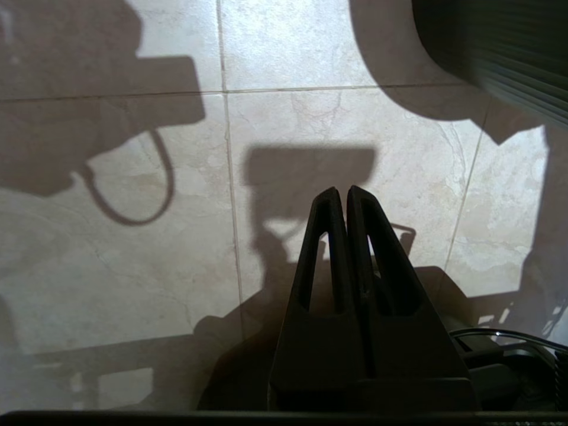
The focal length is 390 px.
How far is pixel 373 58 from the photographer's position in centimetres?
36.8

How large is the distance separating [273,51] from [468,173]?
0.281 meters

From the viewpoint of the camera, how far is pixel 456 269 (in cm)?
55.3

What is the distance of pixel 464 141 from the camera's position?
439 mm

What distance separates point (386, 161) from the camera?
429mm

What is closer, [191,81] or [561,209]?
[191,81]

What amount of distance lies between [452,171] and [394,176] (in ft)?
0.260

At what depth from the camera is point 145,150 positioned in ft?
1.219

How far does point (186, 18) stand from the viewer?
0.322m

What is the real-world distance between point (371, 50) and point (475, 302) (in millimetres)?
452

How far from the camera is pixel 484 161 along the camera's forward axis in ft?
1.511

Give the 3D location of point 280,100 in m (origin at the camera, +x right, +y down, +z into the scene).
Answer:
(-0.002, -0.108, 0.371)

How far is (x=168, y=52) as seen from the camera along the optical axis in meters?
0.333

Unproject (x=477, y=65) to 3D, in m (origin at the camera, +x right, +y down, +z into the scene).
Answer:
(0.164, -0.124, 0.316)

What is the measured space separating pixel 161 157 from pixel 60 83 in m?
0.098

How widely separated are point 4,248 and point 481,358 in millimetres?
482

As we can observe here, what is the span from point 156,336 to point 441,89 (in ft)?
1.462

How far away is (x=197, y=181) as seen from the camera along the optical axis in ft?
1.306

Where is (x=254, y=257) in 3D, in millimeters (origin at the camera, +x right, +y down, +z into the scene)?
(-35, 53, 460)

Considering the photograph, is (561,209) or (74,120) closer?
(74,120)
